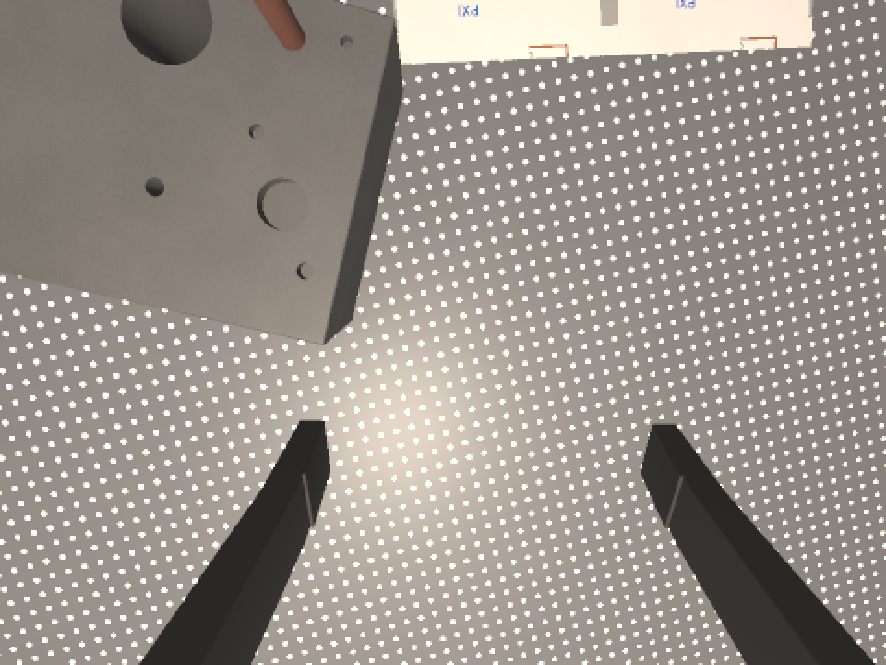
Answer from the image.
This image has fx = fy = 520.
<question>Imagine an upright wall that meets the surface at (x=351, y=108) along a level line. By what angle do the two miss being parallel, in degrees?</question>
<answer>roughly 90 degrees</answer>
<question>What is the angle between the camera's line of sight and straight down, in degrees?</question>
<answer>roughly 8 degrees</answer>
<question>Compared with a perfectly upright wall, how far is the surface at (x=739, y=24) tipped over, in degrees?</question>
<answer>roughly 90 degrees</answer>
